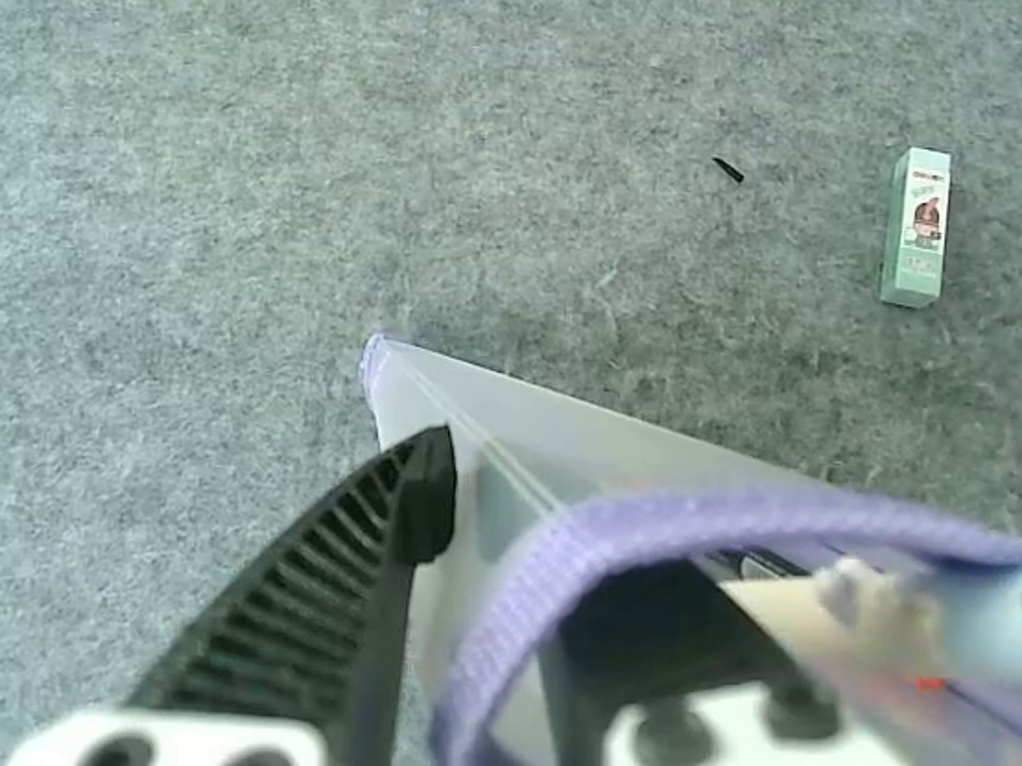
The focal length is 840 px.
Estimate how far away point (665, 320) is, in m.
0.277
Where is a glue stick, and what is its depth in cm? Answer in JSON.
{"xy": [917, 227], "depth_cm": 27.9}
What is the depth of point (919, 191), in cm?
28.0
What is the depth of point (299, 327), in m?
0.270
